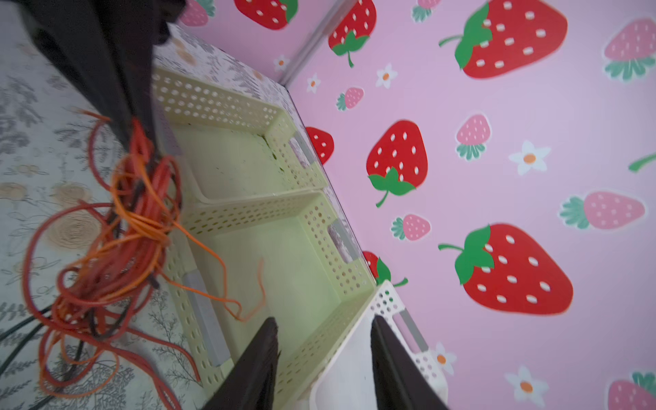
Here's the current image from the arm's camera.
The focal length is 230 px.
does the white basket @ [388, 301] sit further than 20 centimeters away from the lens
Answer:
yes
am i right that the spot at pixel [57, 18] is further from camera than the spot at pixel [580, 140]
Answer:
no
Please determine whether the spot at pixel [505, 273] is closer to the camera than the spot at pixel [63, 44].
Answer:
no
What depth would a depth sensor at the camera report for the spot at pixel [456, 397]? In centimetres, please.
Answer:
50.8
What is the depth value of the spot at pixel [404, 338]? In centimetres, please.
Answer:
46.2
